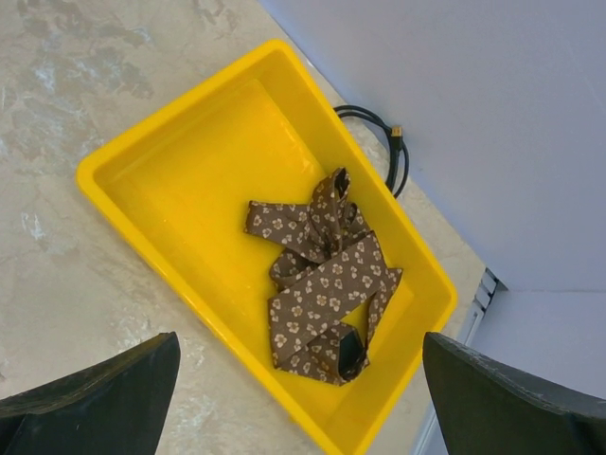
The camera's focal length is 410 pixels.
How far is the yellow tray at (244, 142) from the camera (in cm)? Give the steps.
True size ~ 37.3 cm
Edges: (174, 101), (388, 413)
Size in pixels = sqrt((388 - 174)**2 + (413 - 101)**2) = 378 px
Distance = focal length * true size / size in pixels = 410 * 37.3 / 378 = 40.5 cm
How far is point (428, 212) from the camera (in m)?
0.589
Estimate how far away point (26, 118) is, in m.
0.345
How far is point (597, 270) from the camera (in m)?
0.541
